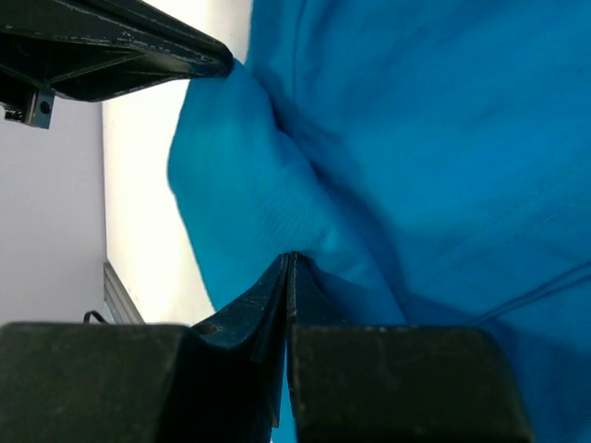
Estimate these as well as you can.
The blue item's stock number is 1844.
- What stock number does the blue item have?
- 1844
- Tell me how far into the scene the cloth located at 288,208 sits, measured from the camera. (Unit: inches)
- It's roughly 5.7 in from the lens.
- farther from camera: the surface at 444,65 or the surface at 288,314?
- That would be the surface at 444,65.
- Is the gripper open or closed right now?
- It looks open
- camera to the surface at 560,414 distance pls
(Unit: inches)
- 3.8 in, roughly.
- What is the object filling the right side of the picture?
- Cloth
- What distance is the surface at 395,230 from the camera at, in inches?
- Somewhere near 5.0 in.
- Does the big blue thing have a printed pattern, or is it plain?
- It is plain blue with folds and creases but no printed pattern.
